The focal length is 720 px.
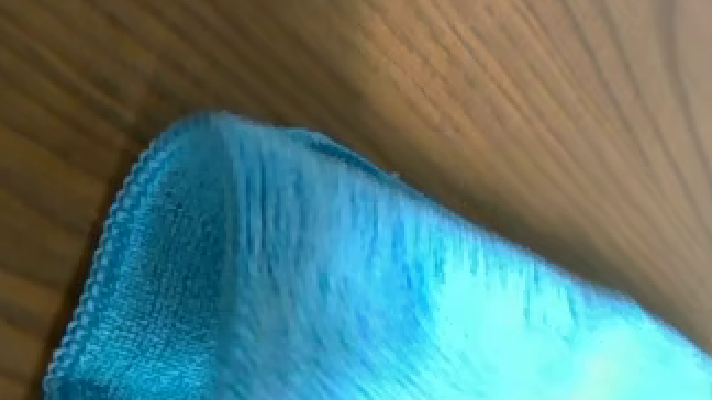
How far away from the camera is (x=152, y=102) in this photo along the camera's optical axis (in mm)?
136

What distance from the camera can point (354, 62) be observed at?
0.172 m

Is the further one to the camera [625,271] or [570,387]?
[625,271]

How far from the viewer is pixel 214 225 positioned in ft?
0.474

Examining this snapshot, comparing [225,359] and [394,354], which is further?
[394,354]

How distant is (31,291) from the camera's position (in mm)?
126

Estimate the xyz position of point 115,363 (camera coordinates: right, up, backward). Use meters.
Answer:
(-0.048, -0.033, -0.137)

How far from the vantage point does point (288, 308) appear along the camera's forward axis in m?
0.159

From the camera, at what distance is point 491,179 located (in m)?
0.220

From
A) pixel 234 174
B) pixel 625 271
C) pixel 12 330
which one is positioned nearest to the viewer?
pixel 12 330

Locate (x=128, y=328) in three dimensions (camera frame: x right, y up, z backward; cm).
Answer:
(-4.6, -2.6, -13.7)

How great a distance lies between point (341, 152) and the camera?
17.3 centimetres

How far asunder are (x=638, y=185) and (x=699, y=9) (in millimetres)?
65

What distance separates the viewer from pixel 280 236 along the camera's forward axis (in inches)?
6.06

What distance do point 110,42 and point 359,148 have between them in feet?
0.232

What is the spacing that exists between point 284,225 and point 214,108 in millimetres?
29

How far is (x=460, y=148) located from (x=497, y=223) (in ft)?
0.108

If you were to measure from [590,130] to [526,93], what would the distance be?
0.134ft

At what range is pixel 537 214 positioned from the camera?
9.52 inches

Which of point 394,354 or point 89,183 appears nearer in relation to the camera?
point 89,183

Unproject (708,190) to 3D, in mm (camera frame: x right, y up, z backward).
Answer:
(144, 3, -330)

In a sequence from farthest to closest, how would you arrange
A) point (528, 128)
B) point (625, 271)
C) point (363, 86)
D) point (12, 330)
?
point (625, 271)
point (528, 128)
point (363, 86)
point (12, 330)

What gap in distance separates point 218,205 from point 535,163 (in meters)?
0.122
